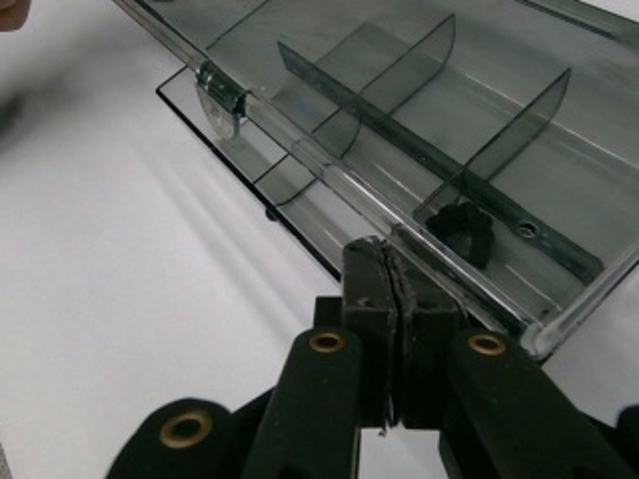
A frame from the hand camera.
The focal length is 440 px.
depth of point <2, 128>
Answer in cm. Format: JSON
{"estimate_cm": 30.3}
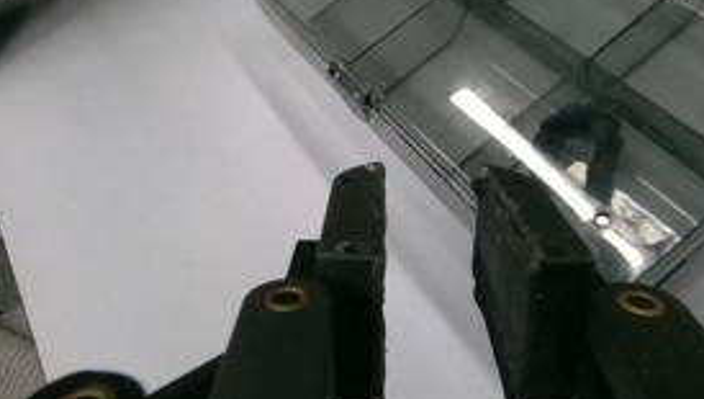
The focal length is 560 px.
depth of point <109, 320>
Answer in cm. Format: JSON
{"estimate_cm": 21.4}
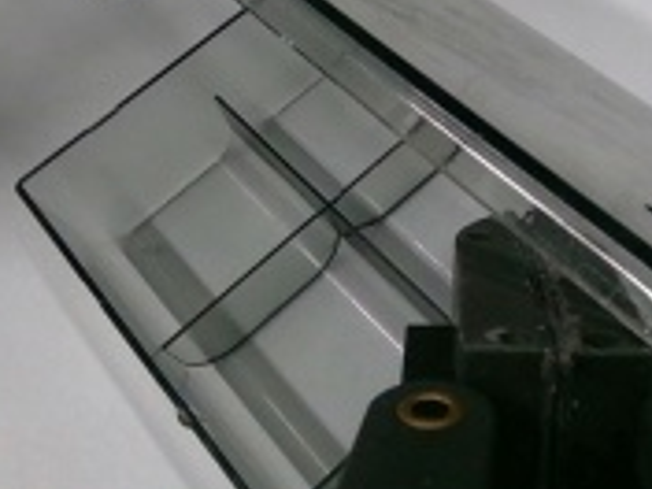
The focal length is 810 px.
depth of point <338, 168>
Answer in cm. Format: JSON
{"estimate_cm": 26.4}
